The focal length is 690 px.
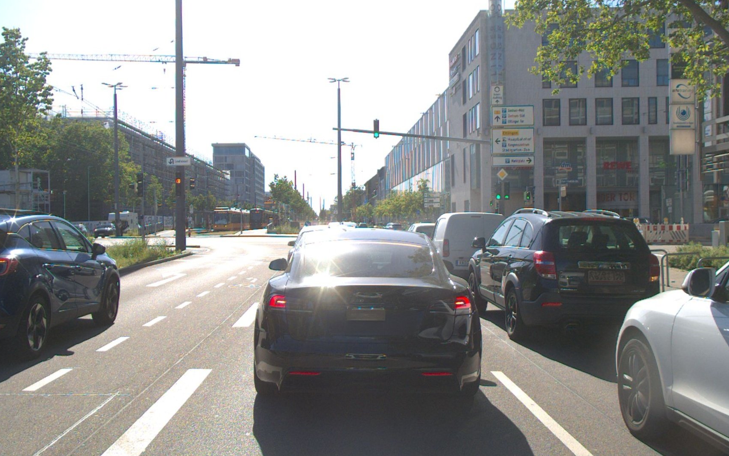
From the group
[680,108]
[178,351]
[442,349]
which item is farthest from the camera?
[680,108]

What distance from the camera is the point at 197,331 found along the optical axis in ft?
31.5

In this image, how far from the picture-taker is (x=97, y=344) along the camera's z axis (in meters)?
8.51

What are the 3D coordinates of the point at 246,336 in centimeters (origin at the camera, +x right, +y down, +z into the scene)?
(-159, 139, 928)

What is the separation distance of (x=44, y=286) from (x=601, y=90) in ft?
219

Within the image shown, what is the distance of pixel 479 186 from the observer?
71.1 meters

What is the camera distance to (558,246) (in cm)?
864

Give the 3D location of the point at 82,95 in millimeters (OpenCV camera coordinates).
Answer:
(-13289, -5917, 32279)

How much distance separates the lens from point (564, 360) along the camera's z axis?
26.1ft

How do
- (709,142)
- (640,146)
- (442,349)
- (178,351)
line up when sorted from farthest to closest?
(640,146) → (709,142) → (178,351) → (442,349)

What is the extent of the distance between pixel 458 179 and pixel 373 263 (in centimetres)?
7273

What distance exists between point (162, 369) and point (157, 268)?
49.3 feet

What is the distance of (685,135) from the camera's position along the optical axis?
29540mm

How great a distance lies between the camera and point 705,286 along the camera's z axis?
4142 millimetres

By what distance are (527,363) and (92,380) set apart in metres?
4.57

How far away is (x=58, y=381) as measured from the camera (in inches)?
259

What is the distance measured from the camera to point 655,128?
67493 millimetres

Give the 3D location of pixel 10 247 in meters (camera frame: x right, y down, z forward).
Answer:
(-3.80, 0.20, 7.35)

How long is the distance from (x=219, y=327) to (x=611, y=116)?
64268 mm

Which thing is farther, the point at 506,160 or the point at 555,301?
the point at 506,160

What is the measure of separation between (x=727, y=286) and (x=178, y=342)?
21.7 feet

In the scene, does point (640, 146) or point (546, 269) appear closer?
point (546, 269)

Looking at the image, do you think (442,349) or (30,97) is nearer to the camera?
(442,349)
